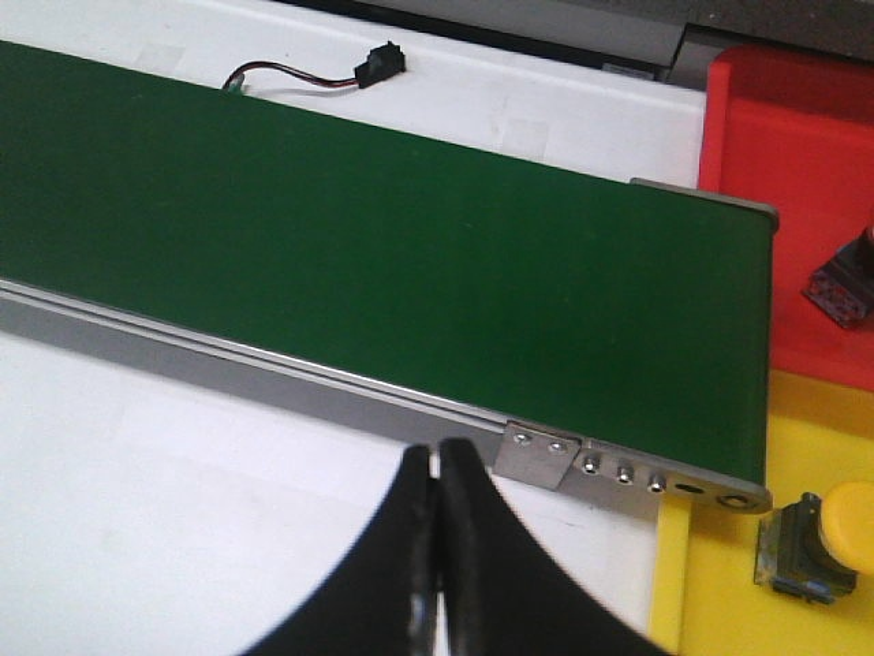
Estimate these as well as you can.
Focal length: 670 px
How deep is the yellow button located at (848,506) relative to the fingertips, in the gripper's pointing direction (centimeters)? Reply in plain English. The forward offset of the yellow button located at (848,506) from the gripper's fingertips along the gripper's axis is 13.0 centimeters.
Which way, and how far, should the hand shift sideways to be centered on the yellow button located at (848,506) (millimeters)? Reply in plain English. The left/right gap between the gripper fingers and the yellow button located at (848,506) measures 162 millimeters right.
